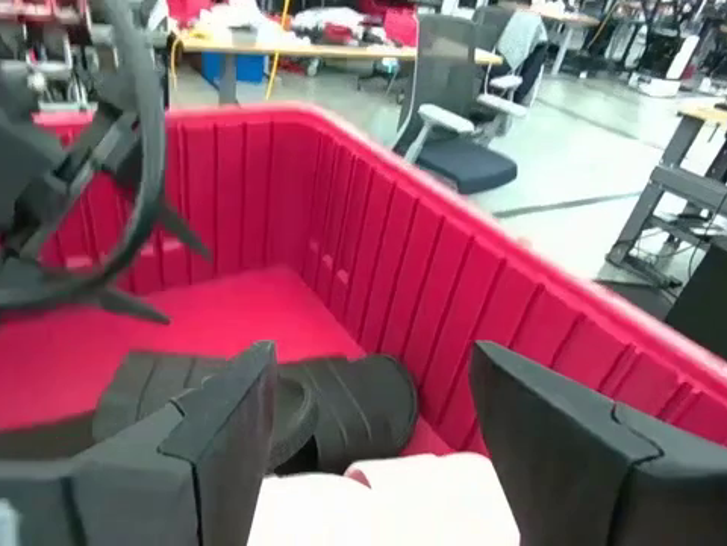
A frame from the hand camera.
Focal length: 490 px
Input: The spot at pixel (x=453, y=405) vs the spot at pixel (x=691, y=422): how much deeper into the scene is the first? No need to be exact.
Output: ~0.16 metres
Input: The spot at pixel (x=721, y=223) vs the spot at pixel (x=230, y=513): how much deeper into the scene is the first? No need to be exact.
Output: ~2.43 metres
Input: The spot at pixel (x=461, y=149) vs the spot at pixel (x=287, y=511): how much deeper into the scene is the first? No need to be exact.
Output: ~2.05 metres
Input: Measure how far the spot at pixel (x=721, y=223) and the spot at pixel (x=461, y=149) are from each other. No need to be exact.
Output: ~1.33 metres
Input: Let me know whether the spot at pixel (x=488, y=37) is farther from the camera than 1 metre. Answer yes or no.
Output: Yes
